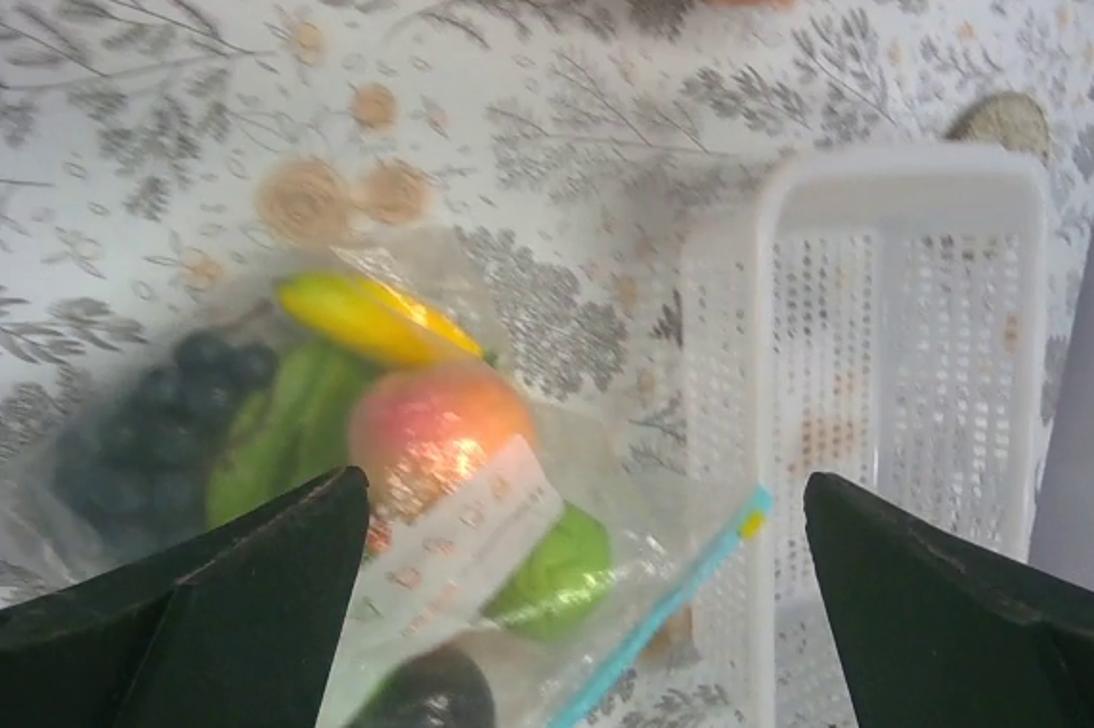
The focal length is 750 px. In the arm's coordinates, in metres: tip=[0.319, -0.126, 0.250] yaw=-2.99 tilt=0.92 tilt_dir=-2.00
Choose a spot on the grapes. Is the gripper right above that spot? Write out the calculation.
Grapes: pixel (153, 438)
Going straight down, the gripper lands at: (321, 384)
Error right in the picture ≈ -0.061 m
Error up in the picture ≈ -0.014 m
Picture right, in the arm's axes = (cos(yaw), sin(yaw)) = (cos(-2.99), sin(-2.99)) = (-0.989, -0.151)
Picture up, in the arm's axes = (-sin(yaw), cos(yaw)) = (0.151, -0.989)
Move = error right · picture right + error up · picture up = -0.061 · (-0.989, -0.151) + (-0.014) · (0.151, -0.989) = (0.058, 0.023) m
Goal = tip + move = (0.319, -0.126) + (0.058, 0.023) = (0.377, -0.103) m
Distance to move = √(0.058² + 0.023²) = 0.062 m
Lined up (within 0.02 m)? 0.062 ≥ 0.02, so no
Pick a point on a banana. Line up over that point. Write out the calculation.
Banana: pixel (368, 318)
Going straight down, the gripper lands at: (321, 384)
Error right in the picture ≈ 0.016 m
Error up in the picture ≈ 0.026 m
Picture right, in the arm's axes = (cos(yaw), sin(yaw)) = (cos(-2.99), sin(-2.99)) = (-0.989, -0.151)
Picture up, in the arm's axes = (-sin(yaw), cos(yaw)) = (0.151, -0.989)
Move = error right · picture right + error up · picture up = 0.016 · (-0.989, -0.151) + 0.026 · (0.151, -0.989) = (-0.012, -0.028) m
Goal = tip + move = (0.319, -0.126) + (-0.012, -0.028) = (0.307, -0.154) m
Distance to move = √((-0.012)² + (-0.028)²) = 0.030 m
Already lined up (within 0.02 m)? 0.030 ≥ 0.02, so no
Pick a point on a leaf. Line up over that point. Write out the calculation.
Leaf: pixel (282, 436)
Going straight down, the gripper lands at: (321, 384)
Error right in the picture ≈ -0.015 m
Error up in the picture ≈ -0.020 m
Picture right, in the arm's axes = (cos(yaw), sin(yaw)) = (cos(-2.99), sin(-2.99)) = (-0.989, -0.151)
Picture up, in the arm's axes = (-sin(yaw), cos(yaw)) = (0.151, -0.989)
Move = error right · picture right + error up · picture up = -0.015 · (-0.989, -0.151) + (-0.020) · (0.151, -0.989) = (0.012, 0.022) m
Goal = tip + move = (0.319, -0.126) + (0.012, 0.022) = (0.331, -0.104) m
Distance to move = √(0.012² + 0.022²) = 0.025 m
Already lined up (within 0.02 m)? 0.025 ≥ 0.02, so no
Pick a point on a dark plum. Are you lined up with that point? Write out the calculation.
Dark plum: pixel (419, 723)
Going straight down, the gripper lands at: (321, 384)
Error right in the picture ≈ 0.018 m
Error up in the picture ≈ -0.129 m
Picture right, in the arm's axes = (cos(yaw), sin(yaw)) = (cos(-2.99), sin(-2.99)) = (-0.989, -0.151)
Picture up, in the arm's axes = (-sin(yaw), cos(yaw)) = (0.151, -0.989)
Move = error right · picture right + error up · picture up = 0.018 · (-0.989, -0.151) + (-0.129) · (0.151, -0.989) = (-0.037, 0.125) m
Goal = tip + move = (0.319, -0.126) + (-0.037, 0.125) = (0.282, -0.001) m
Distance to move = √((-0.037)² + 0.125²) = 0.130 m
Lined up (within 0.02 m)? 0.130 ≥ 0.02, so no
